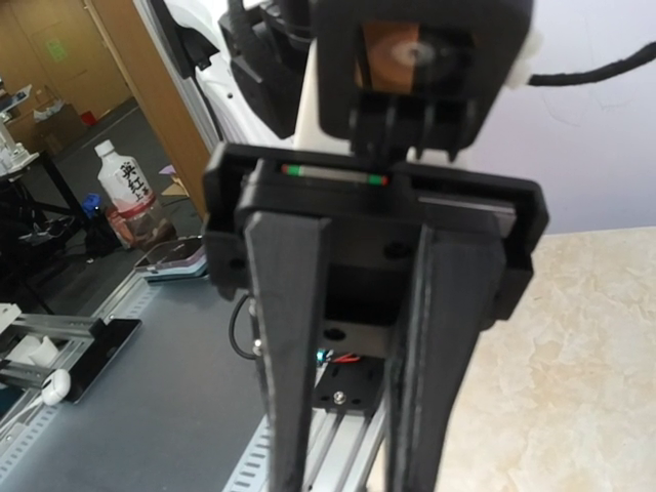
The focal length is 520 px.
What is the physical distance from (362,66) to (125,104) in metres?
6.14

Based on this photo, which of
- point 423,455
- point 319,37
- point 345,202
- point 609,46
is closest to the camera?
point 319,37

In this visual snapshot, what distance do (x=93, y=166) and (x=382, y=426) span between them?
4.78m

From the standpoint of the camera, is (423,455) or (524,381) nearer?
(423,455)

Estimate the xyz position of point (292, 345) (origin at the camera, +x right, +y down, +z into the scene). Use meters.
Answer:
(-0.007, 0.023, 0.121)

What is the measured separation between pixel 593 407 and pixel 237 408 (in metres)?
0.35

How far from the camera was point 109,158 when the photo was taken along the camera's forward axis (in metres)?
0.87

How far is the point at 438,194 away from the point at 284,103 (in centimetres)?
12.7

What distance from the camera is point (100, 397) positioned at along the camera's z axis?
0.65 meters

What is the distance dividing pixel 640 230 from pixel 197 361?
550 mm

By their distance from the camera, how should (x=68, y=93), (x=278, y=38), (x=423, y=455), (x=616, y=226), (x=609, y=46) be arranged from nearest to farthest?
(x=423, y=455)
(x=278, y=38)
(x=609, y=46)
(x=616, y=226)
(x=68, y=93)

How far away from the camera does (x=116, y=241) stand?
3290 mm

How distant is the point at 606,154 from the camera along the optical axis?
0.55 meters

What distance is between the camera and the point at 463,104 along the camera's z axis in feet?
0.32

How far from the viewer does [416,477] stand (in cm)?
10.7

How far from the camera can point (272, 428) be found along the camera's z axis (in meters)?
0.11

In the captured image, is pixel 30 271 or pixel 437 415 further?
pixel 30 271

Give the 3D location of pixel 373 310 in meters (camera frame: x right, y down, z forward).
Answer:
(0.016, 0.020, 0.166)

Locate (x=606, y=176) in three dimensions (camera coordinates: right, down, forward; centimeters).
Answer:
(33.2, -8.1, 56.5)

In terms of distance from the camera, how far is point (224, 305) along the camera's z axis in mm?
724

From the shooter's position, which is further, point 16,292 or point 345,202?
point 16,292

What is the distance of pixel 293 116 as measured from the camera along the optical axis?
0.25 m

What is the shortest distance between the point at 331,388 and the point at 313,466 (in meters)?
0.09
